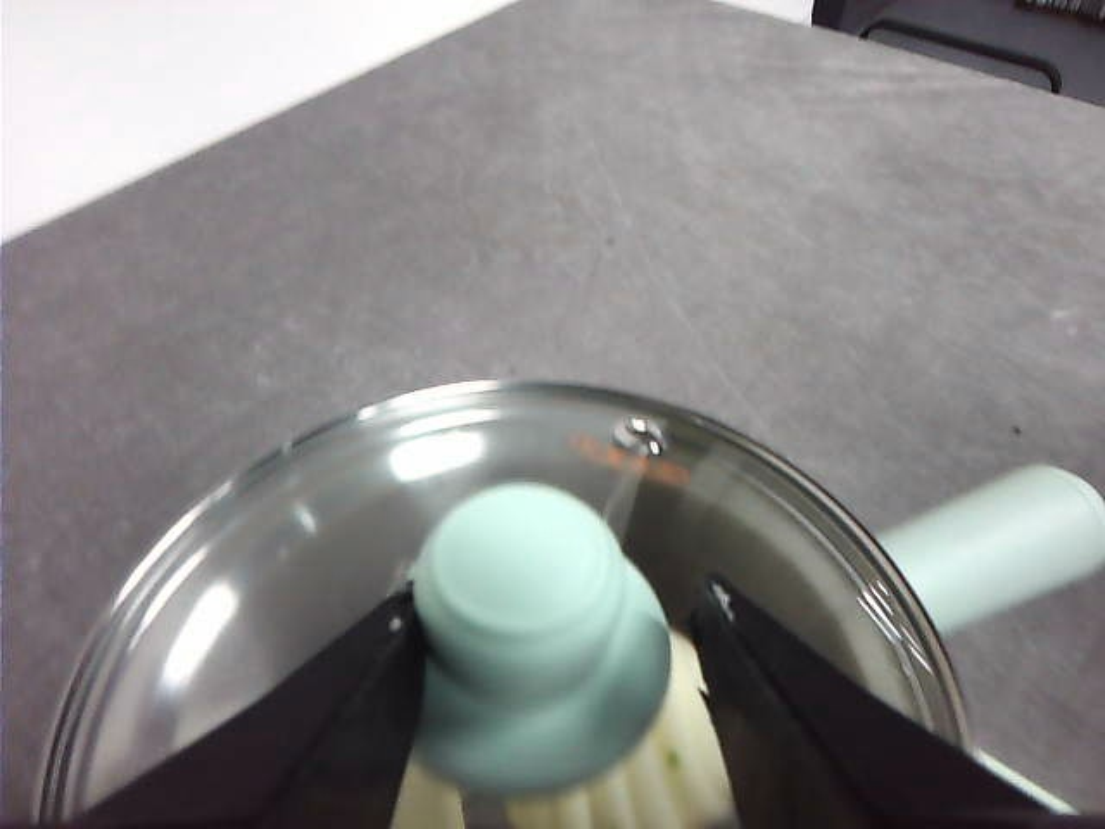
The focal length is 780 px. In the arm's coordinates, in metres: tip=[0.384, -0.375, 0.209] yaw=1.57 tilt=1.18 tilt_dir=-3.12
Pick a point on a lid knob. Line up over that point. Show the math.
Lid knob: pixel (539, 631)
Where the gripper would land: (572, 603)
Offset right in the image ≈ -0.004 m
Offset up in the image ≈ -0.011 m
Image right, in the arm's axes = (cos(yaw), sin(yaw)) = (cos(1.57), sin(1.57)) = (0.001, 1.000)
Image up, in the arm's axes = (-sin(yaw), cos(yaw)) = (-1.000, 0.001)
Move = offset right × image right + offset up × image up = -0.004 × (0.001, 1.000) + (-0.011) × (-1.000, 0.001) = (0.011, -0.004) m
Goal = tip + move = (0.384, -0.375) + (0.011, -0.004) = (0.395, -0.379) m
Distance to move = √(0.011² + (-0.004)²) = 0.012 m
Lined up before moving (within 0.02 m)? 0.012 < 0.02, so yes
